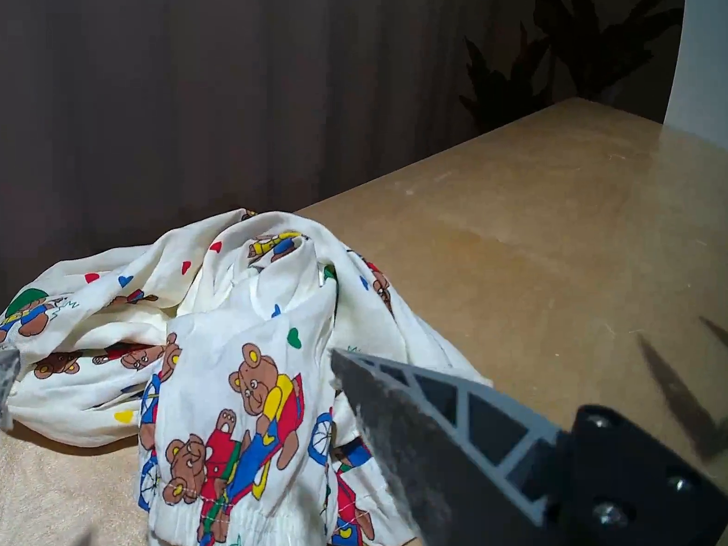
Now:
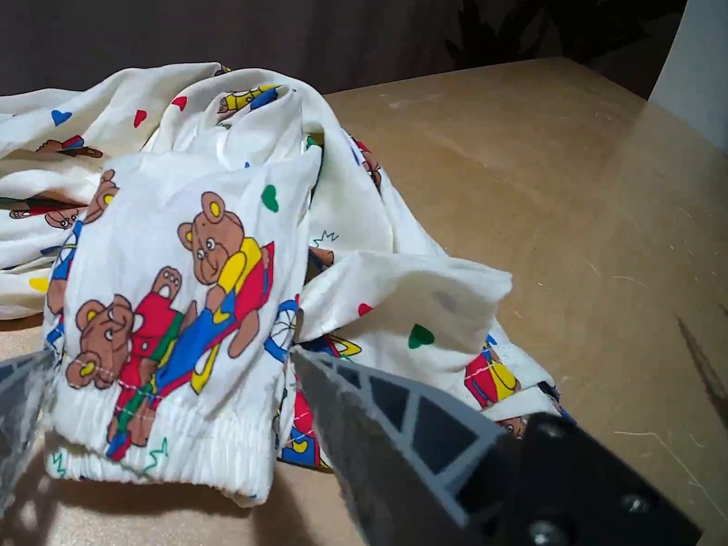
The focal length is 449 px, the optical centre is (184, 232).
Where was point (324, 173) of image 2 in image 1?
[341, 300]
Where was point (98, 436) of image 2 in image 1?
[191, 538]
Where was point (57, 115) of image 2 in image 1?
[122, 280]
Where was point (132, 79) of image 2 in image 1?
[175, 239]
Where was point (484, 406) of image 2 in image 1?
hidden
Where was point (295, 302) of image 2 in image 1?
[329, 414]
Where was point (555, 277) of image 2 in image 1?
[570, 344]
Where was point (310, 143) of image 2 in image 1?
[326, 275]
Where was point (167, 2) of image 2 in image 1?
[190, 111]
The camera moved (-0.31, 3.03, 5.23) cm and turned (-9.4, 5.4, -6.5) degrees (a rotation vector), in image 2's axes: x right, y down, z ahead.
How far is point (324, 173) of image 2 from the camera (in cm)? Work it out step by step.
In image 1: (341, 300)
Lens distortion: small
Corrected for the turn = (341, 300) rotated by (9.4, -5.4, 6.5) degrees = (289, 239)
Parallax in y = 239 - 173 = 66 px
Pixels from centre = 239 - 232 = 7 px
Depth = (focal length * move down - pixels from centre * move ahead) / parallax = (449 * 3.03 - 7 * 5.23) / 66 = (1360.47 - 36.61) / 66 = 1323.86 / 66 = 20.1 cm
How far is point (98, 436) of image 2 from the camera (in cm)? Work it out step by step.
In image 1: (191, 538)
Lens distortion: too large to triangulate
Depth by eye: about 10.4 cm
